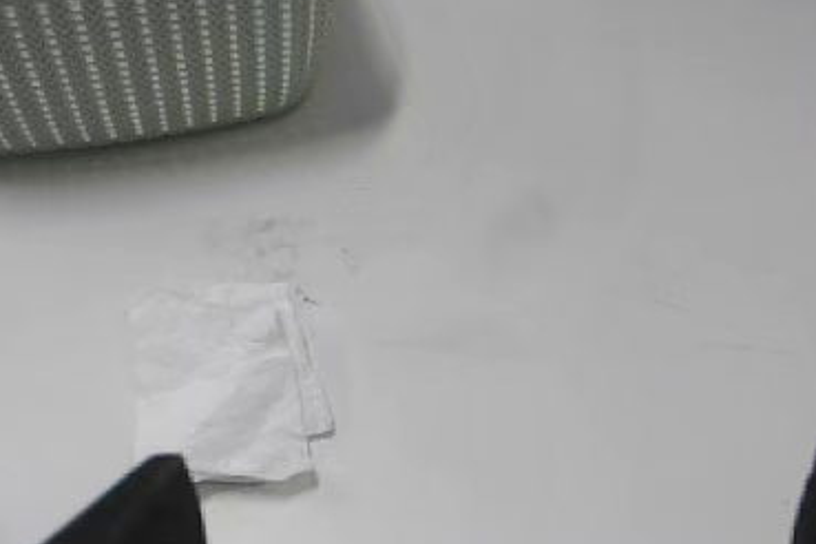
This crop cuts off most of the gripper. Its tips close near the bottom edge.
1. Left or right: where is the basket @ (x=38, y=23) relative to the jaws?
left
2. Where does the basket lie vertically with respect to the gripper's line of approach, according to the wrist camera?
up by 0.5 cm
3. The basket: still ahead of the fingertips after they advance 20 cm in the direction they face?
yep
